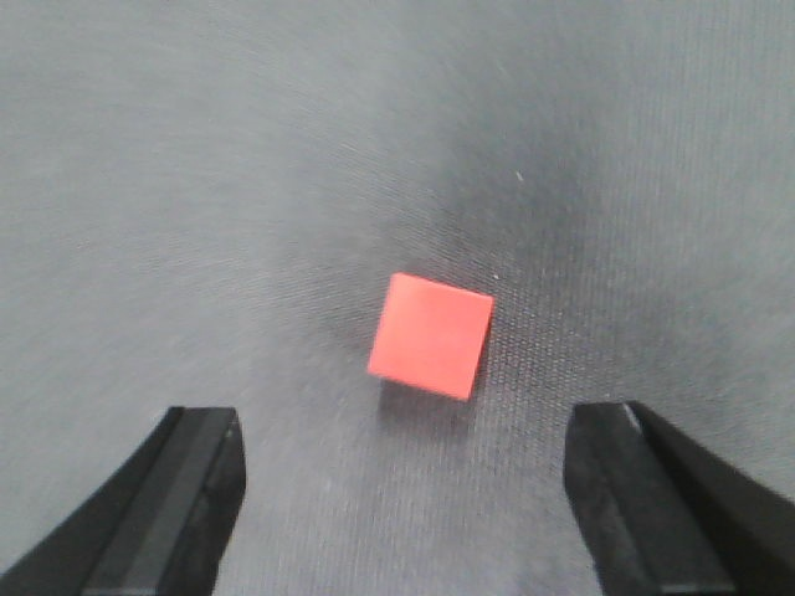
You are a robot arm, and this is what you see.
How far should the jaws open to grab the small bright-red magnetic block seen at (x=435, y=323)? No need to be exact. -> About 4 centimetres.
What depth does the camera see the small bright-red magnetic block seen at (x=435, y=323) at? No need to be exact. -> It's about 21 centimetres away.
